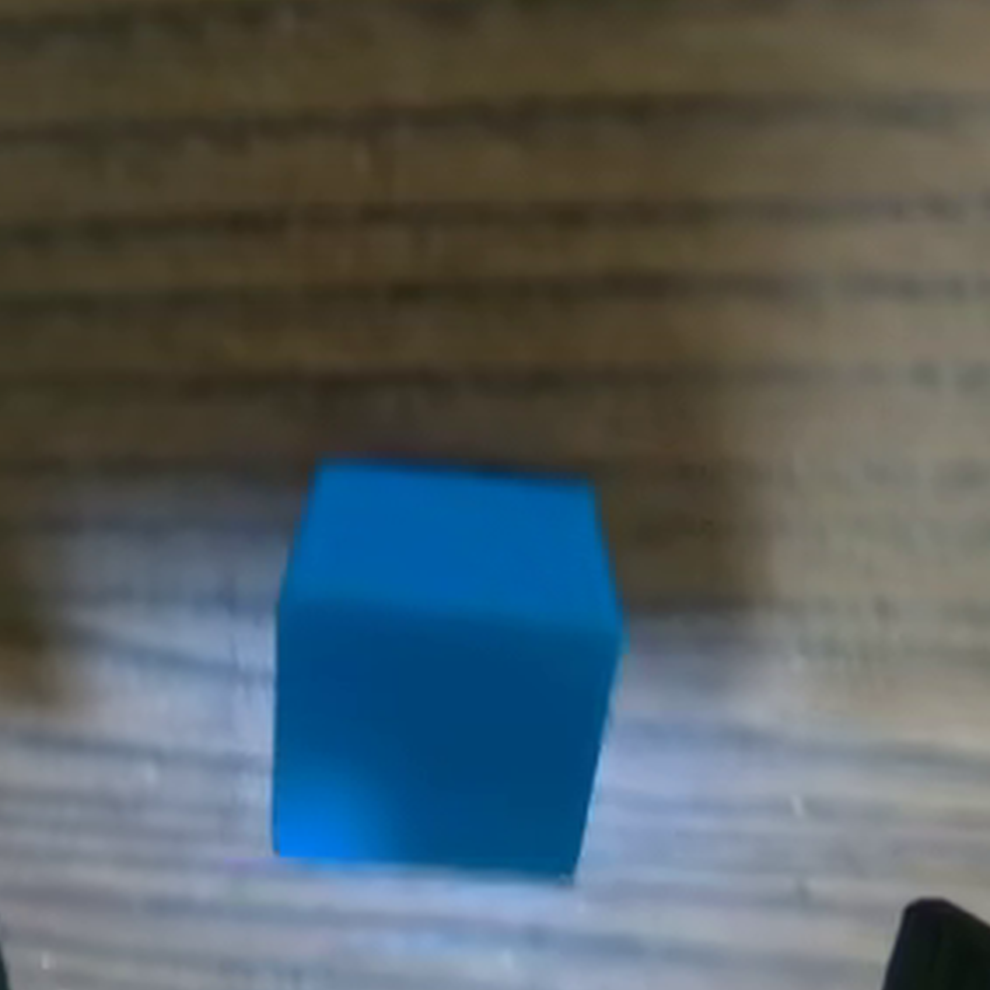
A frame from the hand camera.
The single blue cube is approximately 0.026 m in width.
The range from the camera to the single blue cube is 0.091 m.
